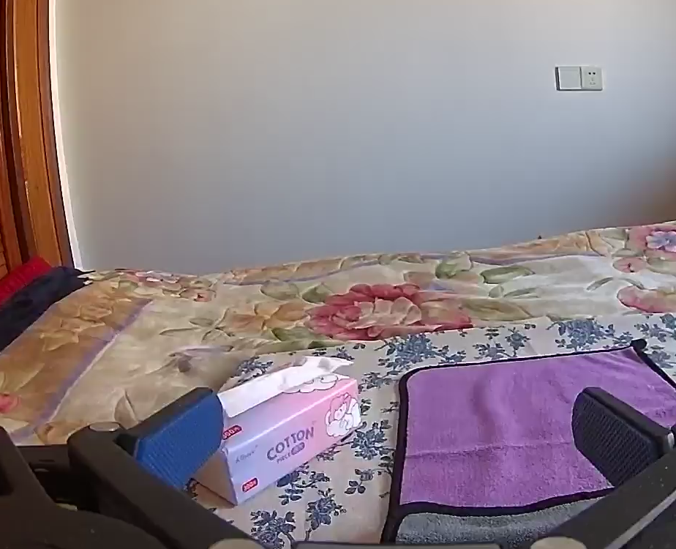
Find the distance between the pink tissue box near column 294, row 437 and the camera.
Its depth is about 0.439 meters.
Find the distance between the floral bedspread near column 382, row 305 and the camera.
Its depth is about 0.927 meters.
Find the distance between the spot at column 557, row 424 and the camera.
Its depth is about 0.454 meters.
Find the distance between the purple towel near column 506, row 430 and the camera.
Its depth is about 0.459 meters.
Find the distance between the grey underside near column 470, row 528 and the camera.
Its depth is about 0.327 meters.
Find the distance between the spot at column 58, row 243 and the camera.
Its depth is about 1.881 meters.
